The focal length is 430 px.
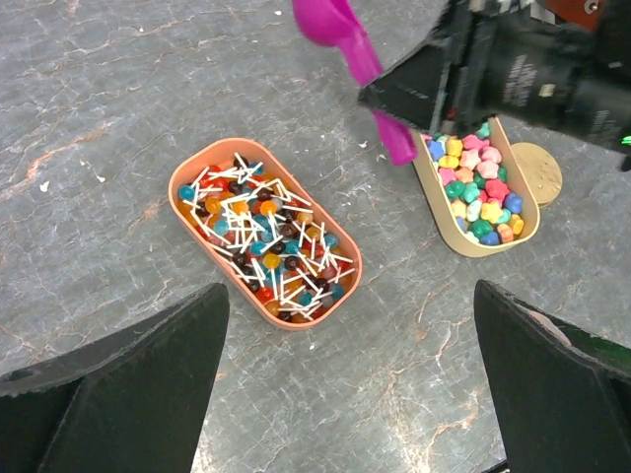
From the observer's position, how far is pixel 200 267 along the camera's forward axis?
40.8cm

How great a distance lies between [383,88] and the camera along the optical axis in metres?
0.325

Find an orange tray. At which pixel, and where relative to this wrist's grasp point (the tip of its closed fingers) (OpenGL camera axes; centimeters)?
(174, 192), offset (-13.8, 5.8, -24.6)

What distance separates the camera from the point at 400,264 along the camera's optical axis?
43.3cm

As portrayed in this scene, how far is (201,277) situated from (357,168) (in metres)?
0.197

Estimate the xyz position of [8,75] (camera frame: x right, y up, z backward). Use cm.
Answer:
(-30.3, 16.0, -45.0)

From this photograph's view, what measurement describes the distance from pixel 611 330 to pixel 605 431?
468 mm

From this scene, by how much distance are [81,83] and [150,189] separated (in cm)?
14.1

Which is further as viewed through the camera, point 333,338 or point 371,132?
point 371,132

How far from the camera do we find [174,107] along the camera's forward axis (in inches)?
18.17

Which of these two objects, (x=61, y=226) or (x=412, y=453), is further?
(x=61, y=226)

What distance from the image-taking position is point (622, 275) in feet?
1.519

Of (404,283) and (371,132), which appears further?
(371,132)

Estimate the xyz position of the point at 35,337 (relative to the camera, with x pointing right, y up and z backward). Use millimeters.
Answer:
(-231, -84, -372)

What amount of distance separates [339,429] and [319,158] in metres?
0.271

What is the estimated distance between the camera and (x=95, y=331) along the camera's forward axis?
1.243 feet

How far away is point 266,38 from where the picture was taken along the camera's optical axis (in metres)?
0.509

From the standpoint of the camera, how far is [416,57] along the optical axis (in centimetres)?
29.6
